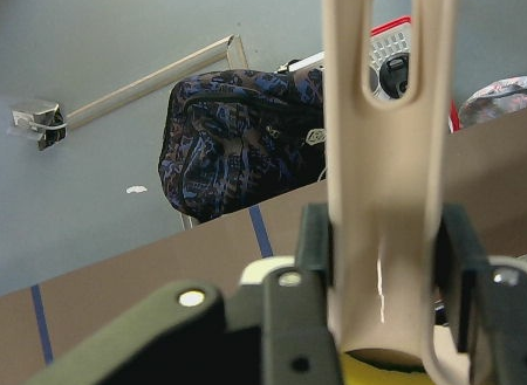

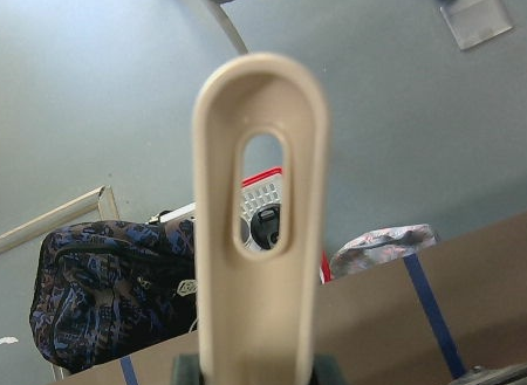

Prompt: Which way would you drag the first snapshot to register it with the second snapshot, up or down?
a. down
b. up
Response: a

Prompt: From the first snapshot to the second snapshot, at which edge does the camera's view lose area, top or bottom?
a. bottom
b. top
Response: a

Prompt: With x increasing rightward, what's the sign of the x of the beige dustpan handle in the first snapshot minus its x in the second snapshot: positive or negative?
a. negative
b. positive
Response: b

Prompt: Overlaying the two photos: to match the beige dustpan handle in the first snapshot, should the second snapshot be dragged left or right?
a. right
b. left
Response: a

